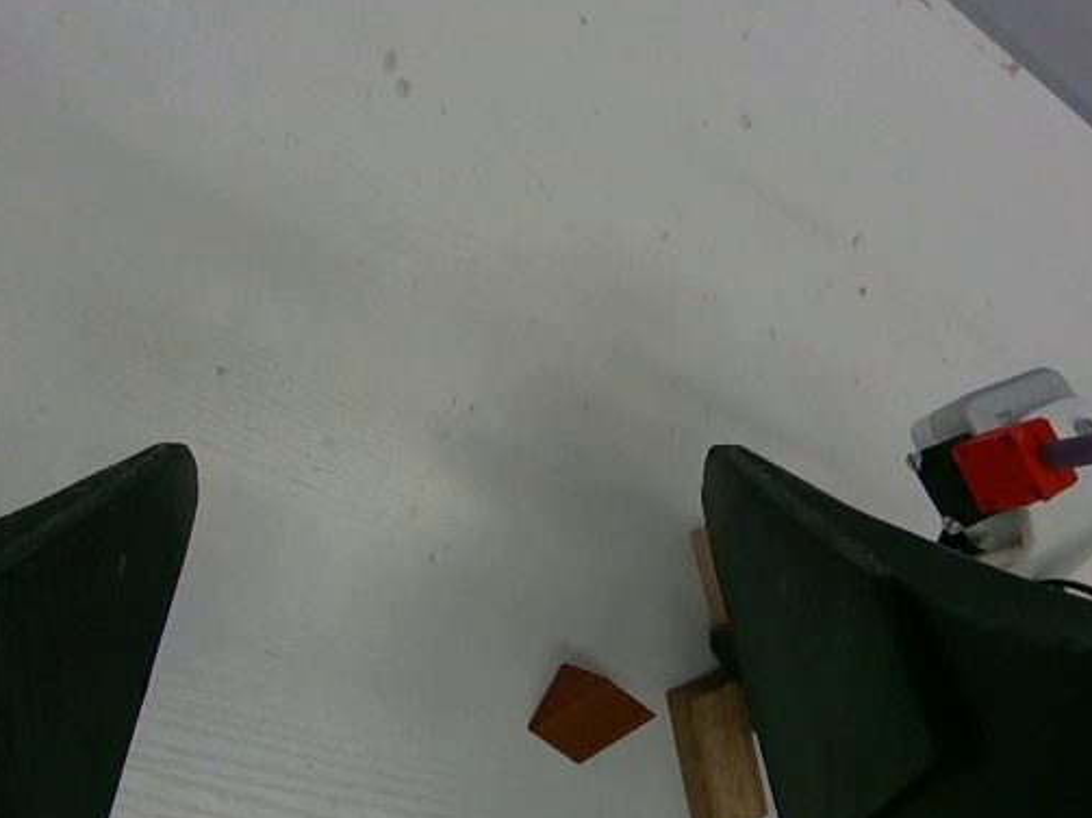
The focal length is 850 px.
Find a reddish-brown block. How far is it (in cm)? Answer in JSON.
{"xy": [587, 714], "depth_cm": 32.6}
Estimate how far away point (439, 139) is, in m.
0.340
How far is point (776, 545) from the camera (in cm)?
11.5
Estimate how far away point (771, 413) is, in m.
0.403
